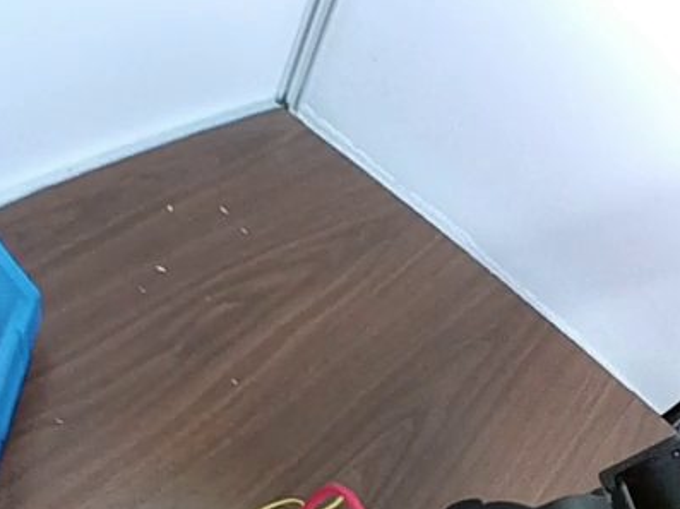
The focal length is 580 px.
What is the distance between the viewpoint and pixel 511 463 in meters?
0.49

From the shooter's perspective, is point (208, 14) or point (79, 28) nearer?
point (79, 28)

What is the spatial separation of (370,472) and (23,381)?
0.29 metres

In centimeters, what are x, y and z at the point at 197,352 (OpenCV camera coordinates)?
(-12.2, 8.2, 47.7)

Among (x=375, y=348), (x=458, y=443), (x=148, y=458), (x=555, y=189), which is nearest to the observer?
(x=148, y=458)

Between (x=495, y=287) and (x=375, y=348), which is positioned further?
(x=495, y=287)

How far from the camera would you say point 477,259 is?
719 millimetres

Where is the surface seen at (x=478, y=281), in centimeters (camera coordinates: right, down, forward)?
(16.4, 3.2, 66.7)

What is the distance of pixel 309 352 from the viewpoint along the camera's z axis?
1.696ft

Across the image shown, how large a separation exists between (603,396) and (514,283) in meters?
0.20

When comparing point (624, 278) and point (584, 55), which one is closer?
point (584, 55)

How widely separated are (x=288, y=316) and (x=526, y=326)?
0.28 m

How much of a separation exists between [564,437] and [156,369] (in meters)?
0.40

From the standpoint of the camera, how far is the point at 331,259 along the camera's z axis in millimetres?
613

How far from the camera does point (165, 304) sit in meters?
0.50

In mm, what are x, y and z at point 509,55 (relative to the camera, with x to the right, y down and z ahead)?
(196, -235, 630)

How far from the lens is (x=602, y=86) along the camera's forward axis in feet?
1.89

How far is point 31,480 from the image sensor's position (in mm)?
351

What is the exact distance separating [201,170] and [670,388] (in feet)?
2.10

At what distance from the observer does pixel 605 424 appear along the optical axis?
56.7 centimetres

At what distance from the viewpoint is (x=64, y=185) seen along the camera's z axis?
563mm

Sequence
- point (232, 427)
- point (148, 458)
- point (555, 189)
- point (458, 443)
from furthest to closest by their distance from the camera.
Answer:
point (555, 189) → point (458, 443) → point (232, 427) → point (148, 458)

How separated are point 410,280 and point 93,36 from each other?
42.5cm
